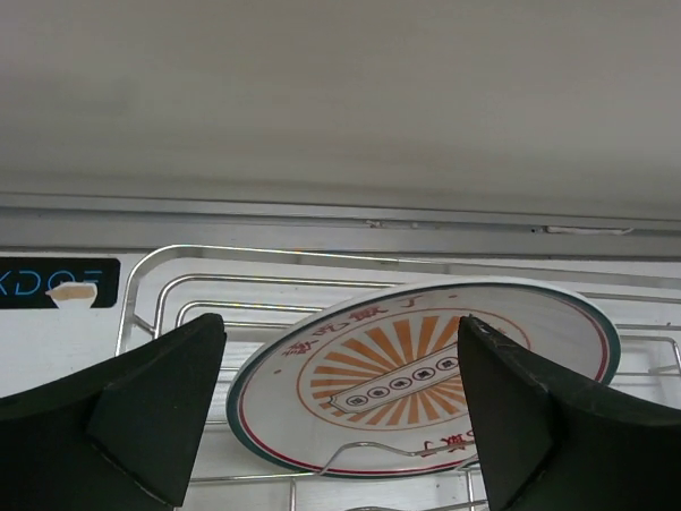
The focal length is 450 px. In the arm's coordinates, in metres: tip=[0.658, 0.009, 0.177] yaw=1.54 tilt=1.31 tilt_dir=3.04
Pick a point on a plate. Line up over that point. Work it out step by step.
Plate: pixel (374, 380)
Where the gripper would land: (320, 350)
Gap right in the image ≈ 0.032 m
Gap up in the image ≈ -0.005 m
Image right, in the arm's axes = (cos(yaw), sin(yaw)) = (cos(1.54), sin(1.54)) = (0.031, 1.000)
Image up, in the arm's axes = (-sin(yaw), cos(yaw)) = (-1.000, 0.031)
Move = gap right × image right + gap up × image up = 0.032 × (0.031, 1.000) + (-0.005) × (-1.000, 0.031) = (0.006, 0.032) m
Goal = tip + move = (0.658, 0.009) + (0.006, 0.032) = (0.664, 0.041) m
Length of the move = √(0.006² + 0.032²) = 0.033 m
Lined up to begin with (within 0.02 m)? 0.033 ≥ 0.02, so no
